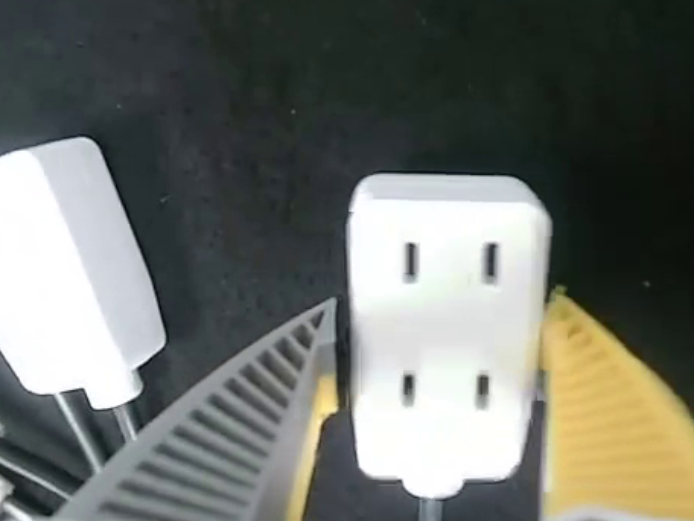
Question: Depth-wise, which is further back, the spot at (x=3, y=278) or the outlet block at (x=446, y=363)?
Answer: The spot at (x=3, y=278).

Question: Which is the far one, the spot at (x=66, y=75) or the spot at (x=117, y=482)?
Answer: The spot at (x=66, y=75).

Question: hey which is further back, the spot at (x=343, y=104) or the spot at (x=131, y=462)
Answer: The spot at (x=343, y=104).

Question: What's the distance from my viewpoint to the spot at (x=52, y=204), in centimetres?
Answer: 13.2 cm.

